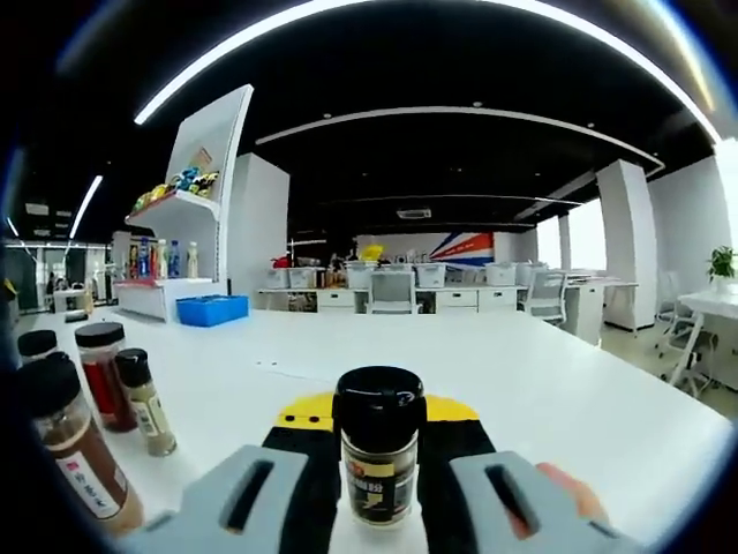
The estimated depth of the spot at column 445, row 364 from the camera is 428 millimeters.
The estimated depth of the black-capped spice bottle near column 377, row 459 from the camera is 85 millimeters.
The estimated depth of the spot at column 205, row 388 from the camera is 284 millimeters.
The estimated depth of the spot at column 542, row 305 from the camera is 2018 millimeters.
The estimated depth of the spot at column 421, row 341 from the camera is 593 millimeters.
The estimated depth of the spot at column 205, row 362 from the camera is 385 millimeters.
